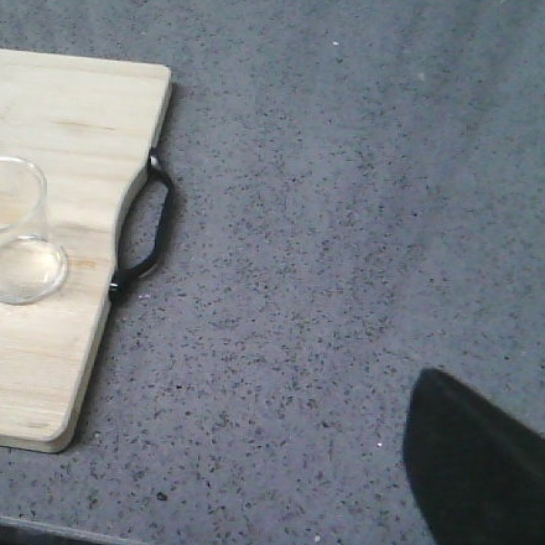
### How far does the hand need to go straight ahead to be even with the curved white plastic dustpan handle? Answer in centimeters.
I can't find the curved white plastic dustpan handle in this picture.

### How far is the black handle from the end effector fingertips? Answer in centimeters.
Distance is 24.0cm.

